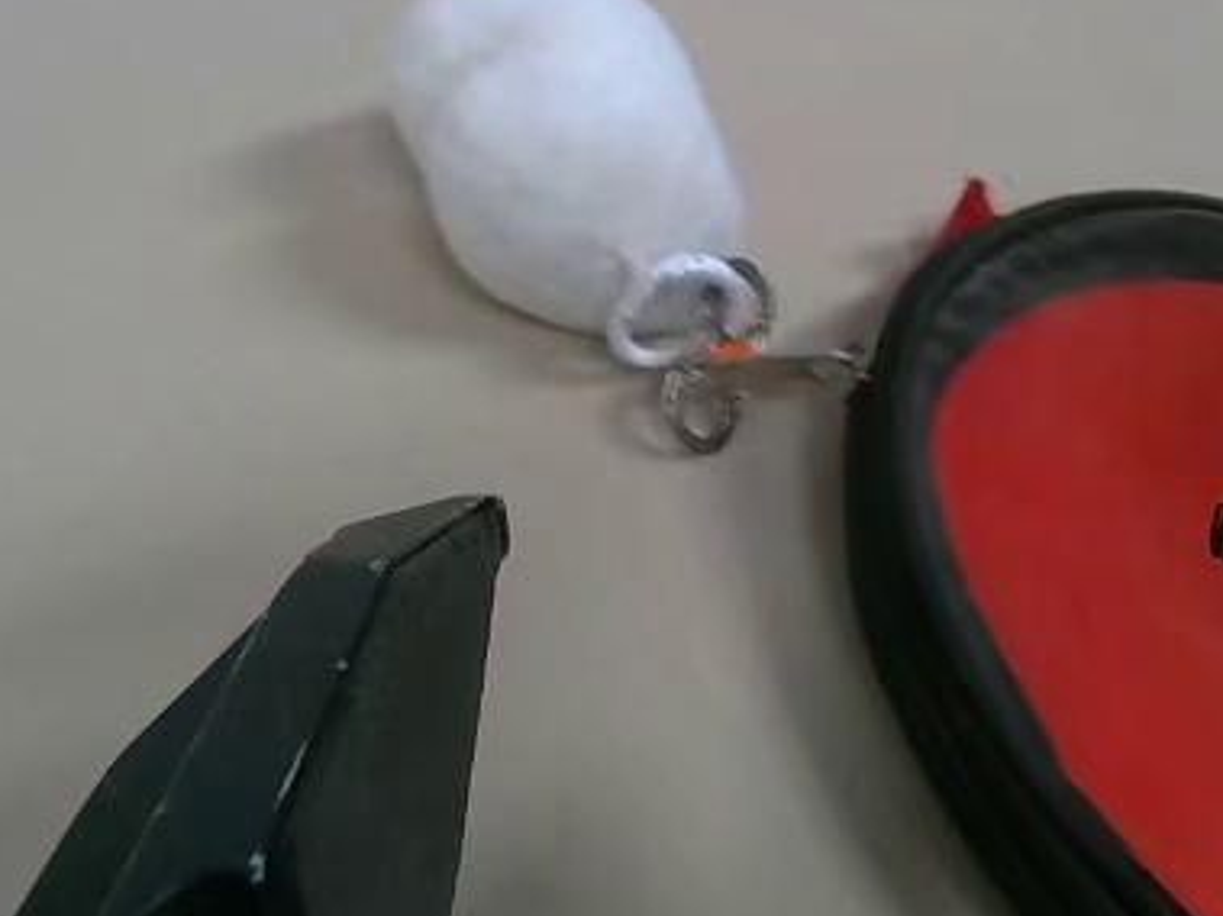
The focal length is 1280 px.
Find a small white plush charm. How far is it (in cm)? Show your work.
Position in the image: (556, 127)
Edge pixels: (441, 219), (705, 107)
Span in pixels = sqrt((705 - 441)^2 + (219 - 107)^2) = 287 px
True span ≈ 4.3 cm
Distance = focal length * true span / span in pixels = 1280 * 4.3 / 287 = 19.2 cm
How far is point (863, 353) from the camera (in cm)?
20.9
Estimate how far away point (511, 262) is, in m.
0.188
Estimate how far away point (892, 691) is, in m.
0.159
